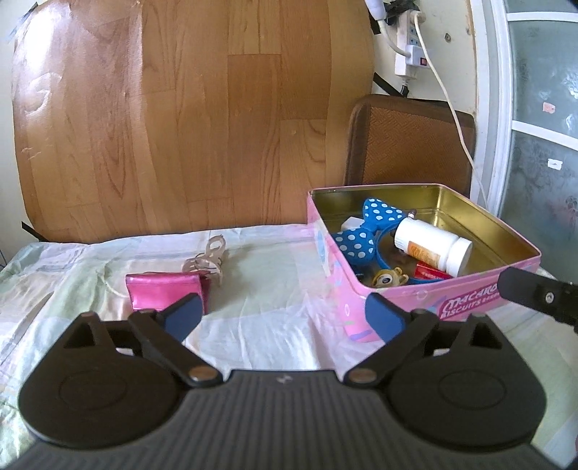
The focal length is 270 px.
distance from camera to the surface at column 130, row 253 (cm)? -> about 43 centimeters
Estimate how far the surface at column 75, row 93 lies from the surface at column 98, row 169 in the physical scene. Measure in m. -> about 0.16 meters
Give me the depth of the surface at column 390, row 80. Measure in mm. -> about 454 millimeters
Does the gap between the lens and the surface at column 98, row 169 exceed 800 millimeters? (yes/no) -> no
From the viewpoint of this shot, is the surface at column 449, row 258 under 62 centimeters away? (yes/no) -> yes
